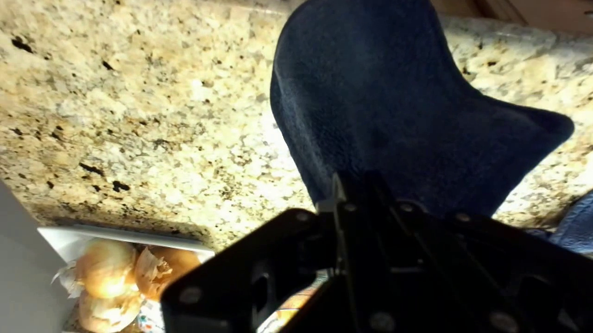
Query: Along the camera's depth axis, how much farther is the spot at 60,225 than the spot at 423,212? In mm, please.
Result: 450 millimetres
Query: Of the spot at 466,42 and the spot at 260,125, which is a longer way from the camera?
Result: The spot at 260,125
Query: Check whether the distance from the camera to the spot at 452,19 is below 700 millimetres. Return a boolean.
Result: True
Query: The spot at 49,56 or the spot at 193,209, which one's closer?
Result: The spot at 49,56
